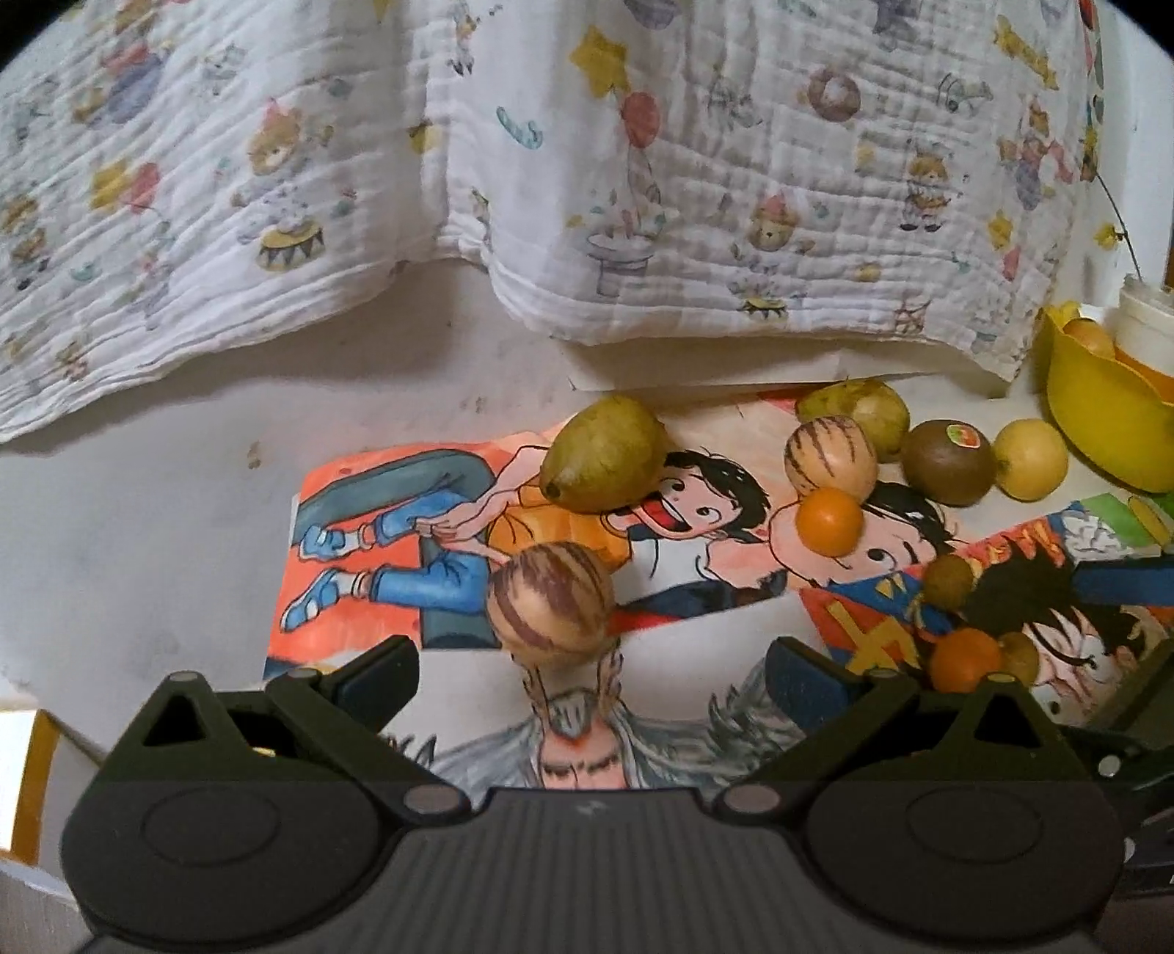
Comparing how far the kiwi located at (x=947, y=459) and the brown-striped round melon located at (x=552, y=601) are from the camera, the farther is the kiwi.
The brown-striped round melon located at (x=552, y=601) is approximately 0.05 metres in width.
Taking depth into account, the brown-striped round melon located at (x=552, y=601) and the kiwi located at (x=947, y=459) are 0.24 metres apart.
